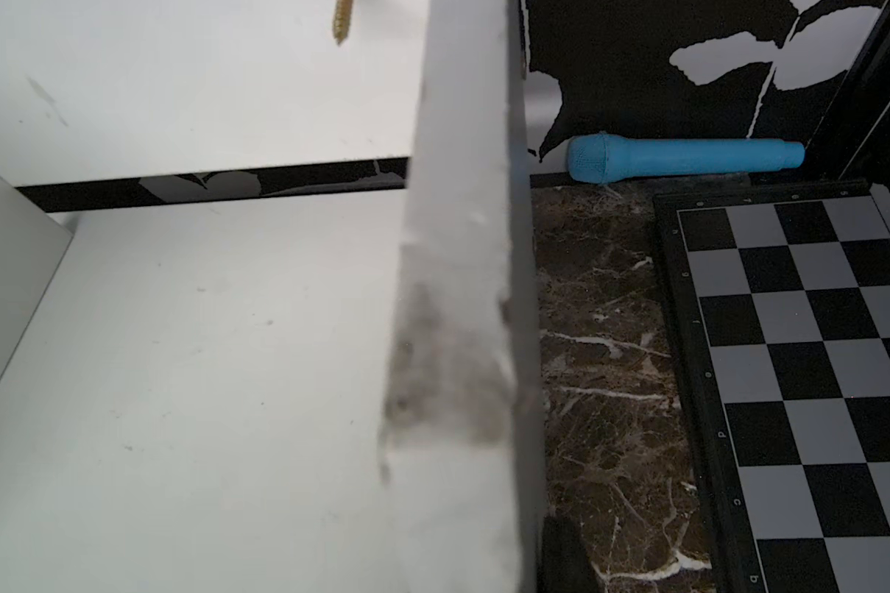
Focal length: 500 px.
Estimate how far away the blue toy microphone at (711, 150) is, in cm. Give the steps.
Actual size ~ 23.2 cm
Edge pixels: (566, 160), (802, 144)
Size in pixels = sqrt((802 - 566)**2 + (160 - 144)**2) = 237 px
Depth = focal length * actual size / size in pixels = 500 * 23.2 / 237 = 48.9 cm
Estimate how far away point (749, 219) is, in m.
0.415
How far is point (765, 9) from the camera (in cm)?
38.4
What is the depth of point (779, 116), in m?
0.469
